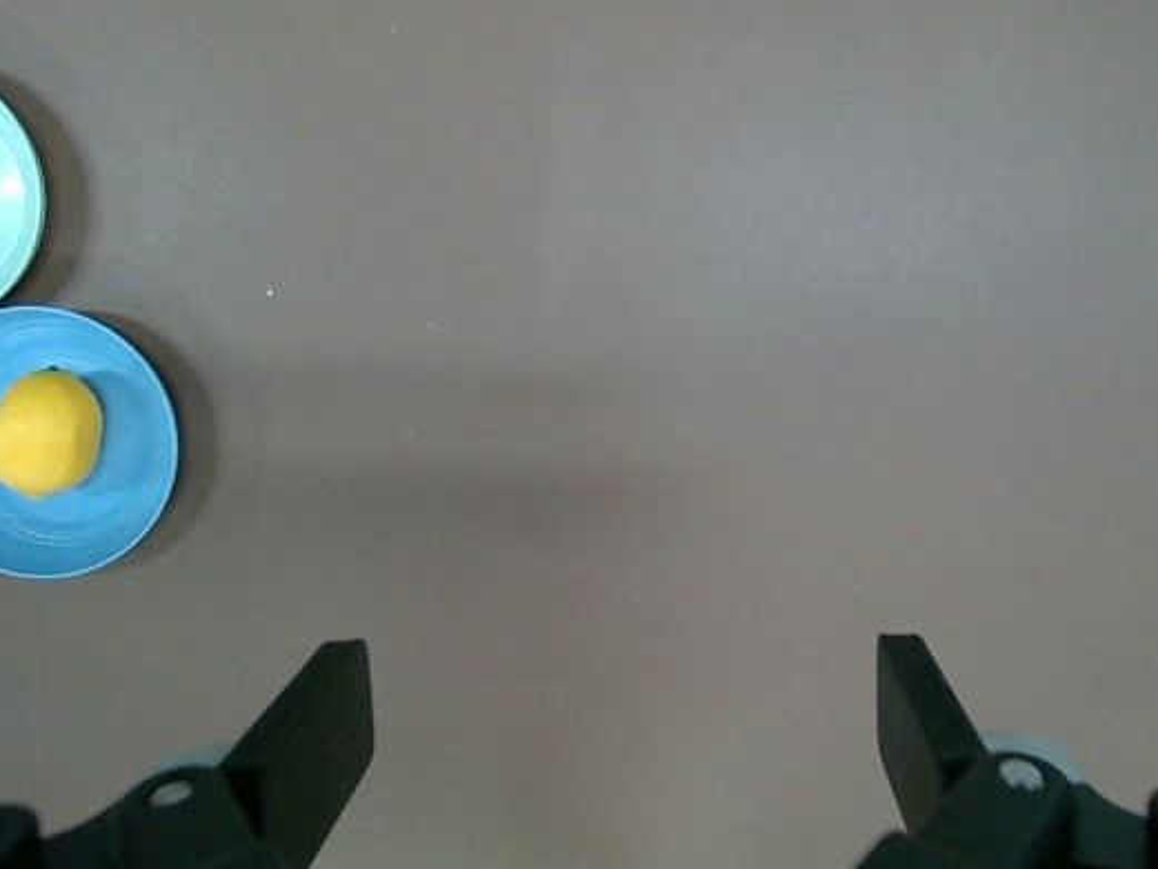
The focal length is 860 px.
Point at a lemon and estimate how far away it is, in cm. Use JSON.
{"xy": [47, 436], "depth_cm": 57.9}
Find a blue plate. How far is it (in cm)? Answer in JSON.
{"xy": [132, 472], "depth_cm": 63.1}
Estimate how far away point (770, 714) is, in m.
0.655
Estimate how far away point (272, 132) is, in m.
0.620
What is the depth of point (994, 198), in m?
0.623
